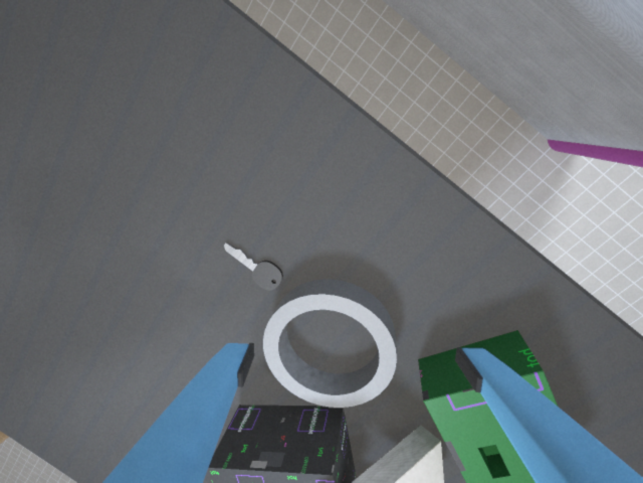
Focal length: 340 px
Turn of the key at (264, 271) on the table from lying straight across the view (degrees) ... 37
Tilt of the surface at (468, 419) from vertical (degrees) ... 90
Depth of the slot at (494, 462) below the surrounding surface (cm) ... 1.7
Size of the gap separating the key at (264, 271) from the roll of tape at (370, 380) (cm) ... 1.0
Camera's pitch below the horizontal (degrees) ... 68
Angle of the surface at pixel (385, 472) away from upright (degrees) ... 0
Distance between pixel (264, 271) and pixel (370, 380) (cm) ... 11.4
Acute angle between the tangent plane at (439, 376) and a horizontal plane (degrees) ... 90
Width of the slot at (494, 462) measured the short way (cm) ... 1.2
